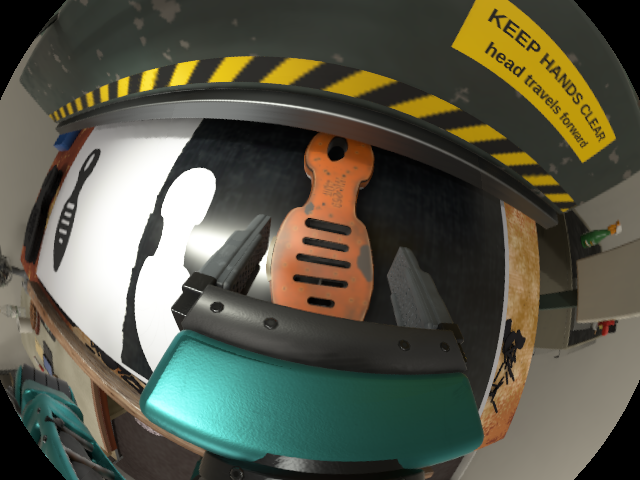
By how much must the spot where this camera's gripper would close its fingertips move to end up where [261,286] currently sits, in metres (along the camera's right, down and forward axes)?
(-0.067, 0.040, 0.045)

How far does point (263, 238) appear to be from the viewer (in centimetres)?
13.3

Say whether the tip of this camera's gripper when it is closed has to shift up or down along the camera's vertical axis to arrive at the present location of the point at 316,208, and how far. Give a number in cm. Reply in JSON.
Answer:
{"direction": "up", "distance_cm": 3.6}

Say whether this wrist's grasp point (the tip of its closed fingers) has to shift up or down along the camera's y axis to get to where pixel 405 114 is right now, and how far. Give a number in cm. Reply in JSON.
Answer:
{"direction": "up", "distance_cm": 10.1}

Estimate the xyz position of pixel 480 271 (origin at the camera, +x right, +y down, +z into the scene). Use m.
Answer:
(0.214, 0.042, 0.222)

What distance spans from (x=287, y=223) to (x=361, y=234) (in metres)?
0.07

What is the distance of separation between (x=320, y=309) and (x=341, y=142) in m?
0.20

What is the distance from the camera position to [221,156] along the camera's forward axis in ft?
0.77

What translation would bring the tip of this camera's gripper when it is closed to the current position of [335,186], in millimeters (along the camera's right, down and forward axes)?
(6, -61, 59)

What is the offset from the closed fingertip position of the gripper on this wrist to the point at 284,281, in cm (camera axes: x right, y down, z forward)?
(-4.1, 3.1, 2.9)

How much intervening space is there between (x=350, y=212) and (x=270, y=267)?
0.09 m

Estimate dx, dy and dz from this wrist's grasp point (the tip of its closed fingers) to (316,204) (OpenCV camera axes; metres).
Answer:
(-0.013, -0.041, 0.052)

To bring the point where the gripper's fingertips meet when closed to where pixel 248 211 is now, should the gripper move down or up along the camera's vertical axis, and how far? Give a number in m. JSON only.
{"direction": "up", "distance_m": 0.037}

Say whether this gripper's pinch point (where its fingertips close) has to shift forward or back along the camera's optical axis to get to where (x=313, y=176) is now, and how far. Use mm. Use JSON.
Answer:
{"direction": "forward", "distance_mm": 63}

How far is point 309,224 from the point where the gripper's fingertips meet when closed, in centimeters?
7.1

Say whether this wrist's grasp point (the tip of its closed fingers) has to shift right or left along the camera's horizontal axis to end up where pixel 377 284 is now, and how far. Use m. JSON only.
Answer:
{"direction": "right", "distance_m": 0.050}

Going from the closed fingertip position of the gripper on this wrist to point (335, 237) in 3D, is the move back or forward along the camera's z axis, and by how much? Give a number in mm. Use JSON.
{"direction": "forward", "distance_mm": 44}

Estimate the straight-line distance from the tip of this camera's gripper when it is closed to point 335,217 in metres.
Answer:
0.06

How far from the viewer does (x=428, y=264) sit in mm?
218

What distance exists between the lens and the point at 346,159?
0.22 m
